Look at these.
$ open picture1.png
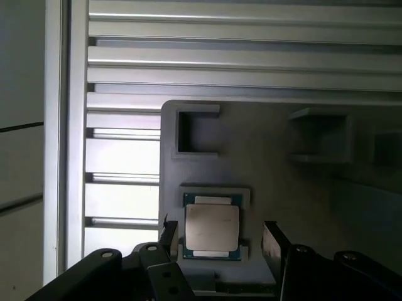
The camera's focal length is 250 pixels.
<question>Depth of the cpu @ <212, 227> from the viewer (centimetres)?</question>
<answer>Approx. 19.6 centimeters</answer>
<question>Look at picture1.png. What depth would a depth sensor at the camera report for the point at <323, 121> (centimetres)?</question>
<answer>Approx. 19.9 centimeters</answer>
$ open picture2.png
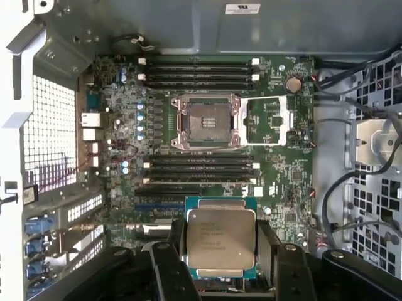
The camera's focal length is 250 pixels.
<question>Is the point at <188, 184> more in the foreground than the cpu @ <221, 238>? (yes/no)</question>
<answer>No</answer>
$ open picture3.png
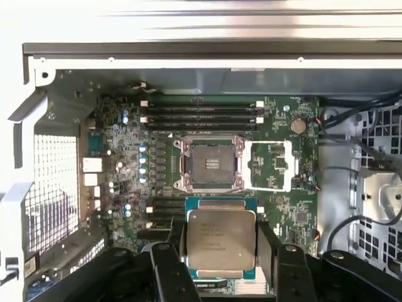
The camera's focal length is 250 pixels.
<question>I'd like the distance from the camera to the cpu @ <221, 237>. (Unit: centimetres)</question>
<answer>Approx. 15.5 centimeters</answer>
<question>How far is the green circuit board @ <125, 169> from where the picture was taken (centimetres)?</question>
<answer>Approx. 33.0 centimeters</answer>
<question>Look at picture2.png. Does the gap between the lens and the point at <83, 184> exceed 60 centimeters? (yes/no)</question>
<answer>No</answer>
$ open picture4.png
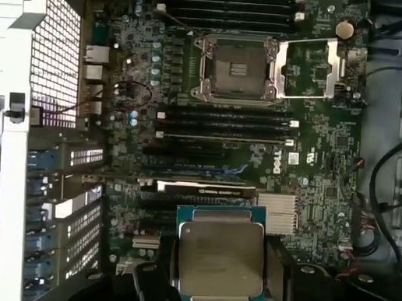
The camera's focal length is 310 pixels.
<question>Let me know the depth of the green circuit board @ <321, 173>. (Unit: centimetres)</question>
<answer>Approx. 34.9 centimeters</answer>
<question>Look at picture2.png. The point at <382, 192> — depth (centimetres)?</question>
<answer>Approx. 29.3 centimeters</answer>
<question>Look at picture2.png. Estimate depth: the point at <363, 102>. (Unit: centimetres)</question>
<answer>Approx. 32.8 centimeters</answer>
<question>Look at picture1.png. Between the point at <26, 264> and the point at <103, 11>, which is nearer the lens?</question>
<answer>The point at <103, 11></answer>
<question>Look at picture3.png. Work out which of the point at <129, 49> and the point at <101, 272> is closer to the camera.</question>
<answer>The point at <101, 272></answer>
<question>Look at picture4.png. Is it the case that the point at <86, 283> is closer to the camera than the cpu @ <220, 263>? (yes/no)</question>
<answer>Yes</answer>
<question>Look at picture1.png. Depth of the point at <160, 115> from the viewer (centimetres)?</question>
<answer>Approx. 21.5 centimeters</answer>
